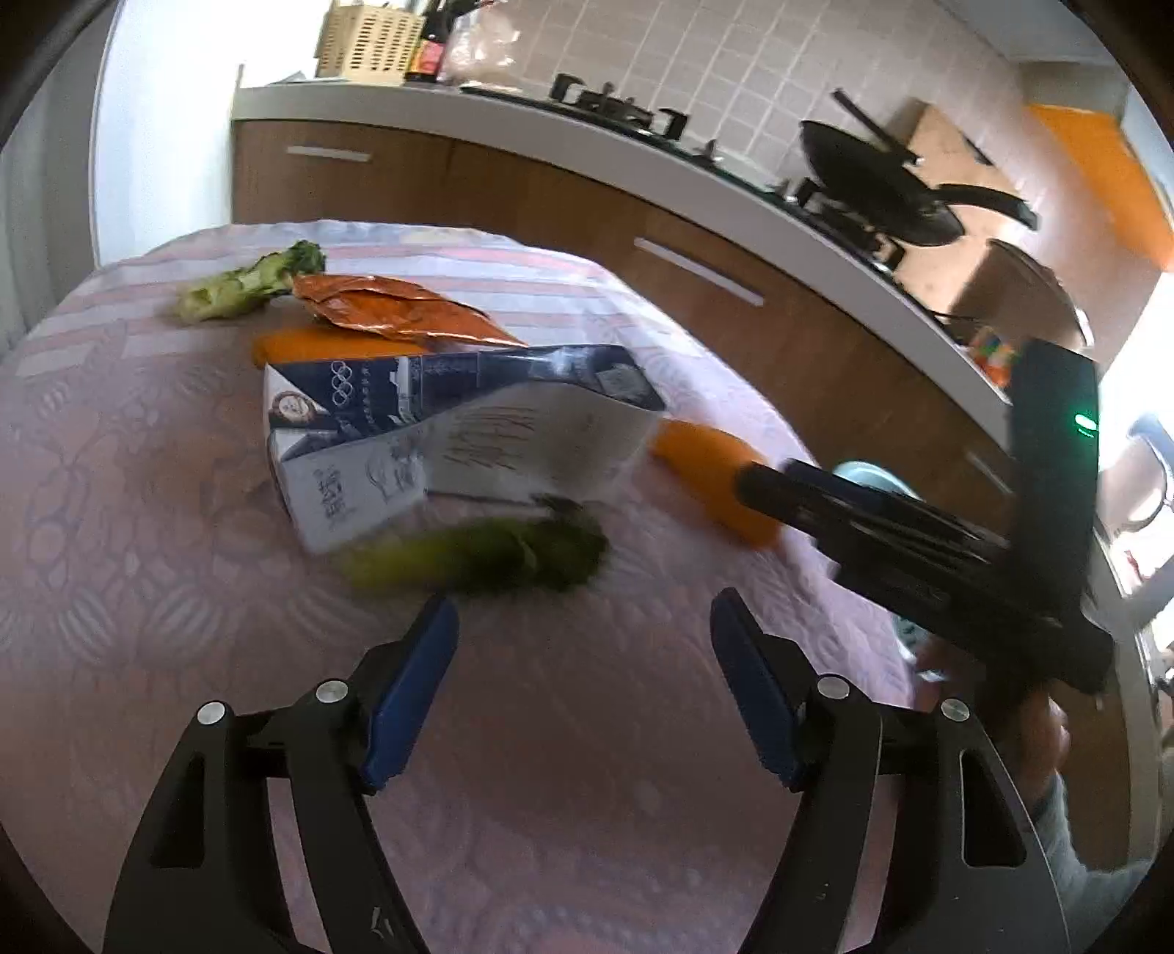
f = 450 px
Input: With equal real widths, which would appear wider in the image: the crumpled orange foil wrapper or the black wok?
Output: the crumpled orange foil wrapper
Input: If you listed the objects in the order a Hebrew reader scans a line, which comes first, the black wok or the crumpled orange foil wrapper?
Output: the black wok
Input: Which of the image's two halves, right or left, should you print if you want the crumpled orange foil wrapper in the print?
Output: left
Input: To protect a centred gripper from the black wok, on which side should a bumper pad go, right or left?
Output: right
